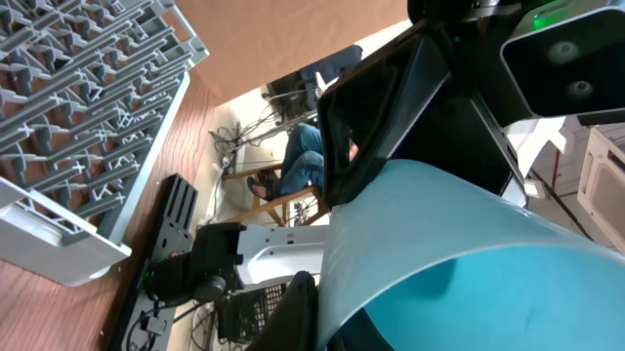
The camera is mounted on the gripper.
nearer of the spot at pixel (358, 73) and the spot at pixel (222, 287)	spot at pixel (358, 73)
the spot at pixel (114, 309) distance from lens (cm)	40.4
depth reading for the spot at pixel (297, 199) (cm)	240.1
camera depth of the spot at pixel (483, 108) (cm)	15.5
real distance the spot at pixel (114, 309) to the spot at pixel (336, 303) (cm)	45.0
range to the spot at pixel (117, 164) (cm)	45.6
